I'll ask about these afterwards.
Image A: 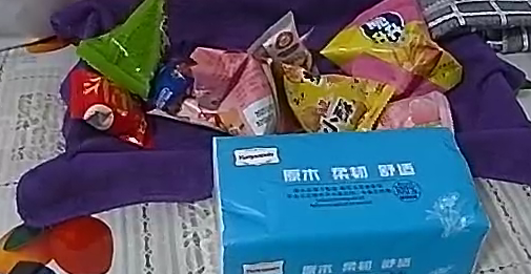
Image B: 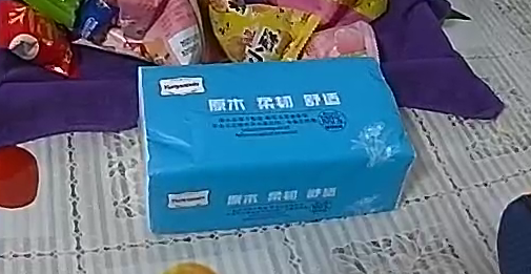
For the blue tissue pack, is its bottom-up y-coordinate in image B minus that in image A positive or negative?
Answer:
Positive.
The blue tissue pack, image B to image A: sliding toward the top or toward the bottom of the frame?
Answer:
Toward the bottom.
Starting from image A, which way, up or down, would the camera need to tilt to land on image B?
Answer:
Down.
